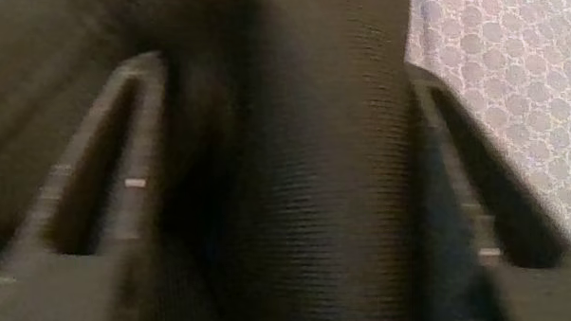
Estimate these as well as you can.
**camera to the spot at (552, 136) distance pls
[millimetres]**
The spot at (552, 136) appears at a camera distance of 190 millimetres.

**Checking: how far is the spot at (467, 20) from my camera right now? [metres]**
Looking through the camera, the spot at (467, 20) is about 0.194 metres away.

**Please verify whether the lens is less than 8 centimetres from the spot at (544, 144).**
No.

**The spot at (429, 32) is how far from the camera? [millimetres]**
The estimated depth of the spot at (429, 32) from the camera is 189 millimetres.

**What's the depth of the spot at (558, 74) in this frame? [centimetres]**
From the lens, the spot at (558, 74) is about 19.6 centimetres away.

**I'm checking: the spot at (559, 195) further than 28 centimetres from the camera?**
No.

